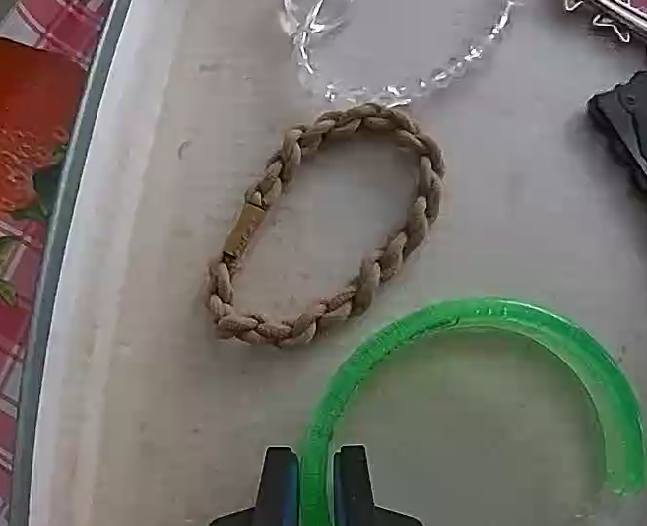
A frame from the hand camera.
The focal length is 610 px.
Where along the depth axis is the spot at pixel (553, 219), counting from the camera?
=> 0.141m
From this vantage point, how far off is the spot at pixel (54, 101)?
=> 0.152m
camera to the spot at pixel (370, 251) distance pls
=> 0.140m
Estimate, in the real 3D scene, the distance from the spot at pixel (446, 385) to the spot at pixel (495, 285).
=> 0.026m
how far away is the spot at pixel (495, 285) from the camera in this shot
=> 0.138m
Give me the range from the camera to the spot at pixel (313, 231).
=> 0.142m
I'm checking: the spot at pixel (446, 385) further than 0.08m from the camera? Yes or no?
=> yes
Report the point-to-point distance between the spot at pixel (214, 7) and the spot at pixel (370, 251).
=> 0.082m
